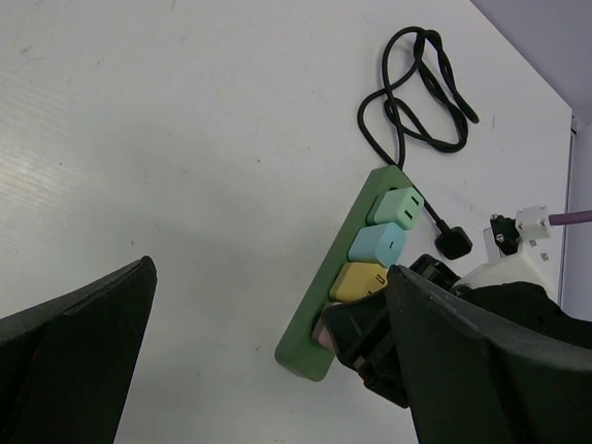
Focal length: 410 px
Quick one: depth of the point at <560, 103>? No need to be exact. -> 774 millimeters
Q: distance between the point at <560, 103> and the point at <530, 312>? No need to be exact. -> 777 millimeters
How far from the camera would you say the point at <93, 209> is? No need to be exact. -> 311 millimeters
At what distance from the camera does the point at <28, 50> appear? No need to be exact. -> 296 millimeters
